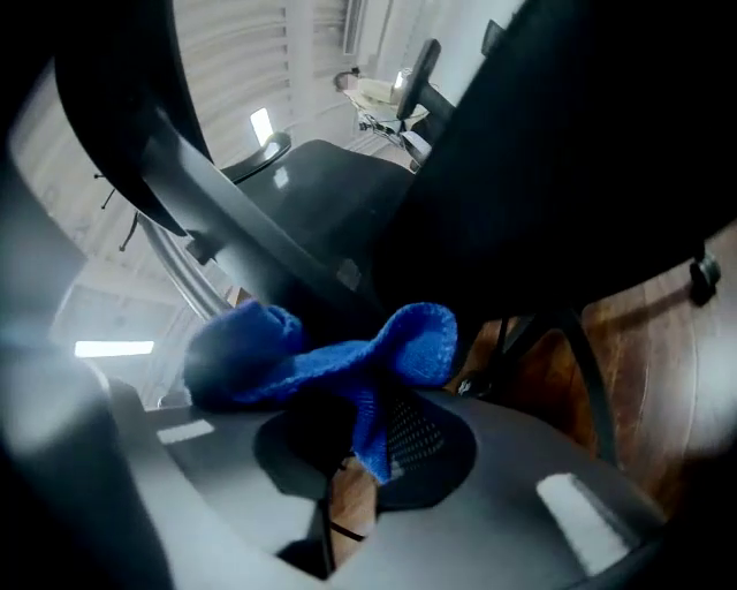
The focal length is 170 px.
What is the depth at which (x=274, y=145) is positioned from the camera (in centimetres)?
45.7

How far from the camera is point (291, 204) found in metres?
0.355

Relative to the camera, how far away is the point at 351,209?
36.1 cm

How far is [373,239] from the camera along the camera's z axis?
34.0cm

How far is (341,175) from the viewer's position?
0.410 metres

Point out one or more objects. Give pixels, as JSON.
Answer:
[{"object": "cloth", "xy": [335, 353]}]

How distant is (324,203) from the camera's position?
0.362 meters

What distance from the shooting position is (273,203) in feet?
1.170

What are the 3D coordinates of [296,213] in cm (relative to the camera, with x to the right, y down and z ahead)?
(-16.6, -17.3, 34.3)

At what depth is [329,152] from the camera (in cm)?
46.8
